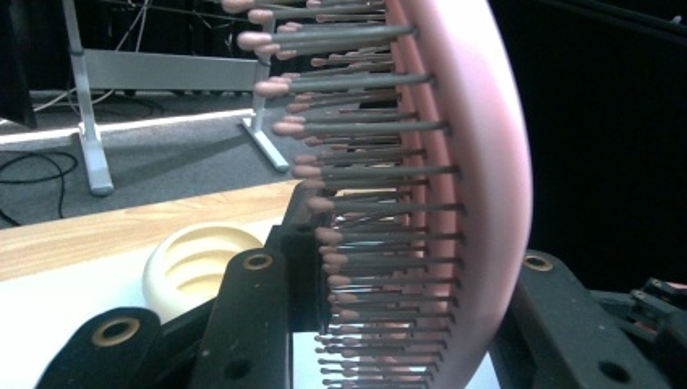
closest between the spot at [99, 46] and the spot at [248, 295]: spot at [248, 295]
closest between the brush near [454, 187] and the spot at [68, 135]: brush near [454, 187]
closest between the spot at [582, 65] and the spot at [213, 140]: spot at [582, 65]
closest between the spot at [52, 175] and the spot at [650, 198]: spot at [650, 198]
3D distance between the spot at [52, 175] and the spot at [99, 46] (centimetres): 61.1
the spot at [248, 295] to the brush near [454, 187] dist (centimetres): 4.1
